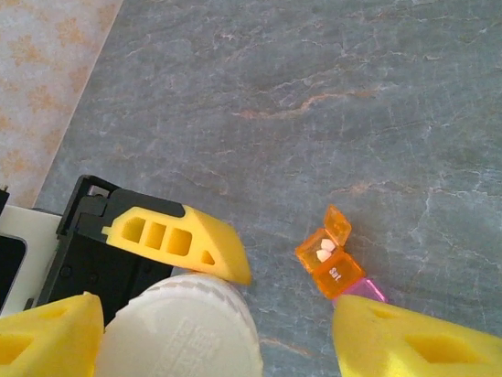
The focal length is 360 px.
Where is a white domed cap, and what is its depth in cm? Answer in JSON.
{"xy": [183, 339], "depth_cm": 8.5}
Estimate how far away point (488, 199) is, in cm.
28.9
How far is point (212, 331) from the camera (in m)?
0.086
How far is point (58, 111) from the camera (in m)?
0.740
